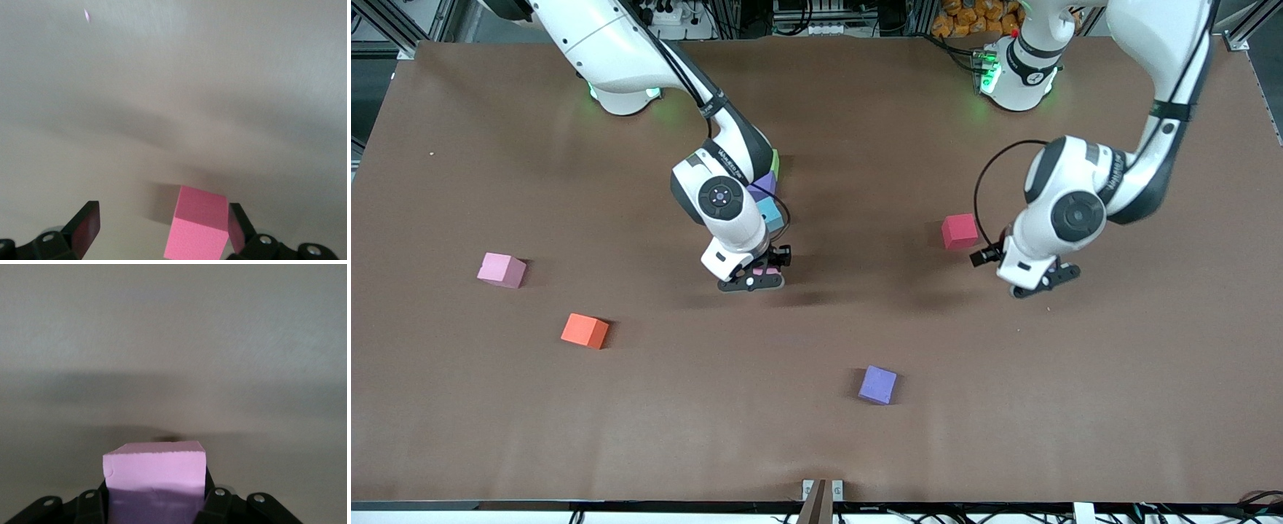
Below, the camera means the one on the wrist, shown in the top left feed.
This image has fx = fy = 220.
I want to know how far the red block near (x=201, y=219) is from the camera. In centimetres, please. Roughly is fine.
23 cm

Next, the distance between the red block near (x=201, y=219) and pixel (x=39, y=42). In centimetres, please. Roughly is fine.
27 cm

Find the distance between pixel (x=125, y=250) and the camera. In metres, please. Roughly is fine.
0.33 m

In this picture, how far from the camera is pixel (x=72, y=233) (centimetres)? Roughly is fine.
12 cm

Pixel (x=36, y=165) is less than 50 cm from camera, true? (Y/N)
Y

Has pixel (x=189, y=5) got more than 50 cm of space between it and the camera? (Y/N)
N

